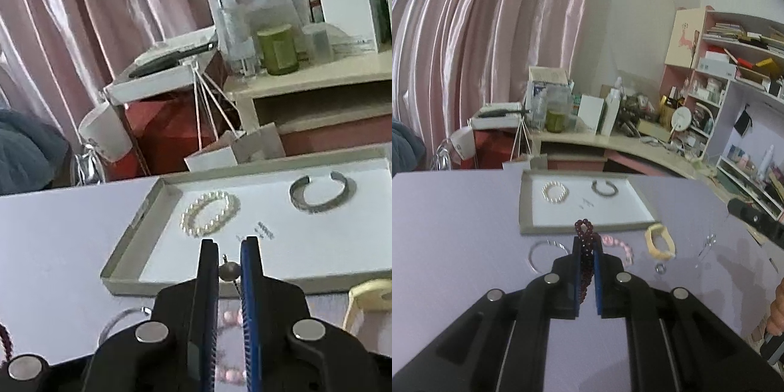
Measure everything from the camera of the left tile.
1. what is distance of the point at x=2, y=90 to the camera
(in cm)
136.4 centimeters or so.
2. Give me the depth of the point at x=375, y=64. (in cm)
It's 73.4 centimeters away.
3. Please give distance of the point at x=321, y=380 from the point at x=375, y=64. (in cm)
Estimated: 80.3 centimeters.
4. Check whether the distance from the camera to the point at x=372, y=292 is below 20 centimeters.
no
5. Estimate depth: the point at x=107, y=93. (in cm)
84.5 centimeters from the camera.
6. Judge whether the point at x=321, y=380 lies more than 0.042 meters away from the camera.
yes
